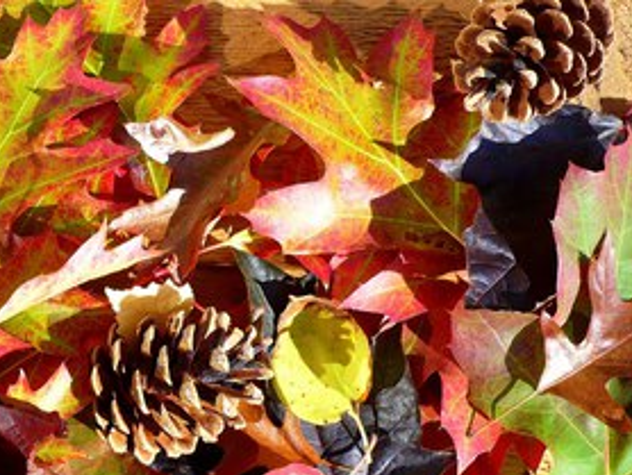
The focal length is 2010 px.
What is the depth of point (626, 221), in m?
0.687
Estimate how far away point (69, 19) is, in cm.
67.7
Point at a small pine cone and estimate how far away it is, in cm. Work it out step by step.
Pixel: (178, 382)
Opposite edges: (96, 419), (267, 342)
Size in pixels = √((267 - 96)² + (419 - 342)²) = 188 px
Physical size ≈ 6.2 cm
Distance from the camera = focal length · physical size / size in pixels = 2010 · 6.2 / 188 = 66.3 cm
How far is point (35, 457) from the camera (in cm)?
67.6
